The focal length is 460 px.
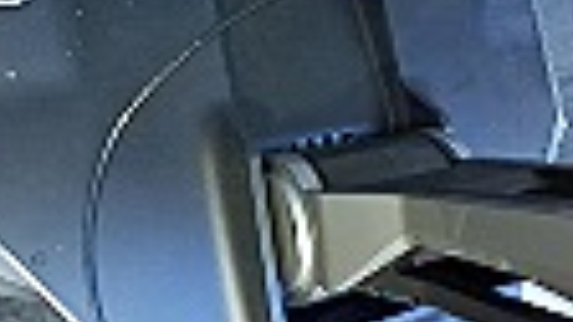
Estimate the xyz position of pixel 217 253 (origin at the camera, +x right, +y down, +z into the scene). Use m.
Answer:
(-0.061, 0.082, 0.404)

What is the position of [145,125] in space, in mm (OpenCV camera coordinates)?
(-124, -31, 400)

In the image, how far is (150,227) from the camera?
39.1 centimetres

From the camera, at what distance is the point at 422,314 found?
1.498 ft

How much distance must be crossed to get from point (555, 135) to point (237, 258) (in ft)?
1.44

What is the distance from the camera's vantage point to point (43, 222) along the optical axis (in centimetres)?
36.5

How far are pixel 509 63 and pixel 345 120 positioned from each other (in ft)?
0.74

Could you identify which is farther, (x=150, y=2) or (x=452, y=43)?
(x=452, y=43)

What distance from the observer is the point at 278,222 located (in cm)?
39.4

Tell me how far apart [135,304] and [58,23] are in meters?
0.25

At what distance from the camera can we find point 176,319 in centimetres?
38.8

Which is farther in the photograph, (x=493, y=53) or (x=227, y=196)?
(x=493, y=53)

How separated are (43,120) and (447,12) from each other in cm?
44.5

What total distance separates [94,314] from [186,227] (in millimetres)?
103

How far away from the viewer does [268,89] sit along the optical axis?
0.48 m

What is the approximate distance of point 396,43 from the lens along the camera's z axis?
0.51m

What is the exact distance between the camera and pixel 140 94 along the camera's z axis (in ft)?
1.32

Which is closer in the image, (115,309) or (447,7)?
(115,309)

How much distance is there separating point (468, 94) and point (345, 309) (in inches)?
11.21

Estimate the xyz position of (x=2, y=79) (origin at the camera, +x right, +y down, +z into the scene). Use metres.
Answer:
(-0.229, -0.066, 0.362)

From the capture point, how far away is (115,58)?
1.305ft
